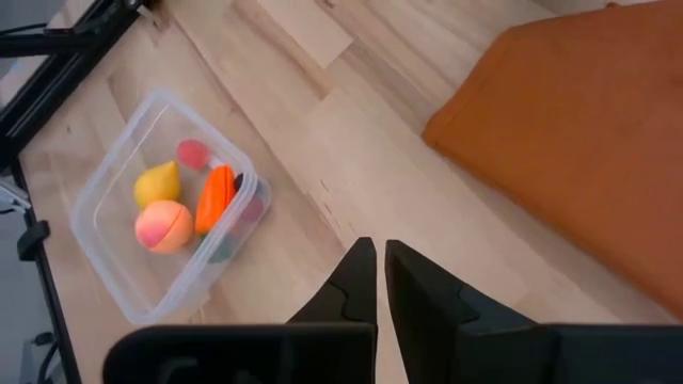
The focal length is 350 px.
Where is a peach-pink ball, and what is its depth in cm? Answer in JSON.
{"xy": [164, 228], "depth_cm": 32.7}
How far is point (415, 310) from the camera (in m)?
0.075
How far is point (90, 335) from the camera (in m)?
0.396
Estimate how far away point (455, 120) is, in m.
0.280
